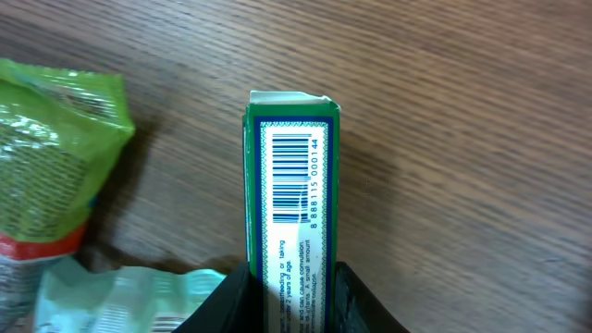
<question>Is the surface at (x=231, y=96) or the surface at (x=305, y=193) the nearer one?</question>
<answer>The surface at (x=305, y=193)</answer>
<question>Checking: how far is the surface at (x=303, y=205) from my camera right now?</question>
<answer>3.0 in</answer>
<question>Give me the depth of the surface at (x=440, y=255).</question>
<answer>4.5 in</answer>
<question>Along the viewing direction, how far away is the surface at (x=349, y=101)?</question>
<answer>4.6 in</answer>
